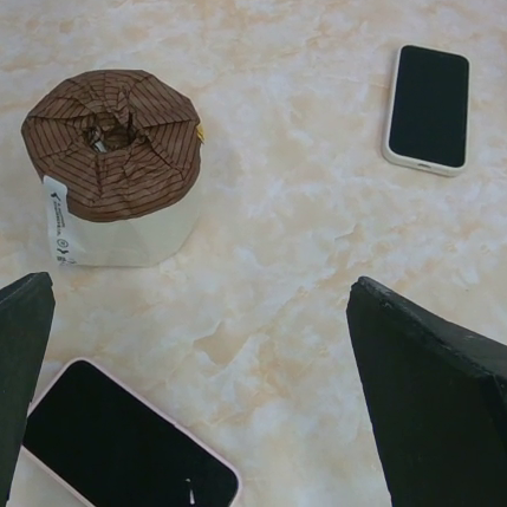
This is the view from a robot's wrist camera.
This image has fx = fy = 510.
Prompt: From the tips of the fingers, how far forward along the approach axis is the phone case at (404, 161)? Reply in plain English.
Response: It's 263 mm.

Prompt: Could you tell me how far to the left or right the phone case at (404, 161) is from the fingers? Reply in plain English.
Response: I'd say 191 mm right.

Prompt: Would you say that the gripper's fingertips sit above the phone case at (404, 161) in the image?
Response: No.

